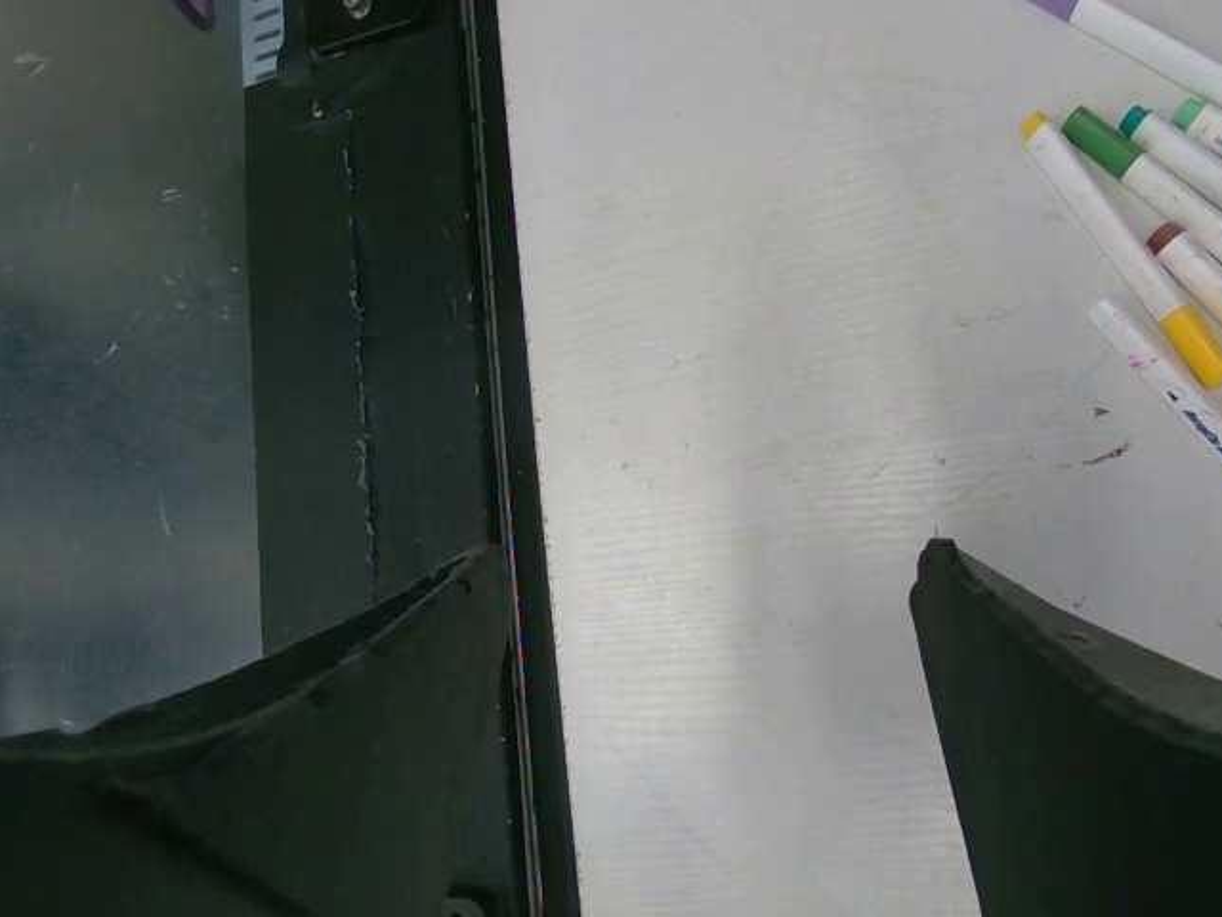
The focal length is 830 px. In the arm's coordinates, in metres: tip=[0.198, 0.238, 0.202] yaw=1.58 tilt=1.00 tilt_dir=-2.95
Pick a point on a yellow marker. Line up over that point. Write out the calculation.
Yellow marker: pixel (1169, 304)
Spot straight below the gripper: (841, 552)
Offset right in the image ≈ 0.121 m
Offset up in the image ≈ 0.089 m
Image right, in the arm's axes = (cos(yaw), sin(yaw)) = (cos(1.58), sin(1.58)) = (-0.009, 1.000)
Image up, in the arm's axes = (-sin(yaw), cos(yaw)) = (-1.000, -0.009)
Move = offset right × image right + offset up × image up = 0.121 × (-0.009, 1.000) + 0.089 × (-1.000, -0.009) = (-0.090, 0.120) m
New position = tip + move = (0.198, 0.238) + (-0.090, 0.120) = (0.108, 0.358) m
Distance to move = √((-0.090)² + 0.120²) = 0.150 m
Lined up before the move (within 0.02 m)? 0.150 ≥ 0.02, so no
